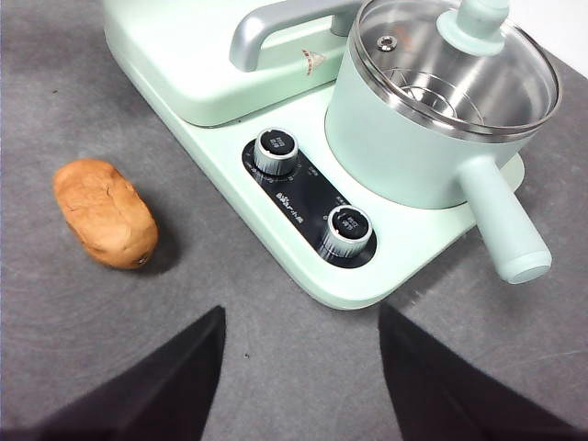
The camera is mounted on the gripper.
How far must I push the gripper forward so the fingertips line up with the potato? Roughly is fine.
0.17 meters
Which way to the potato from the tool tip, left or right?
Left
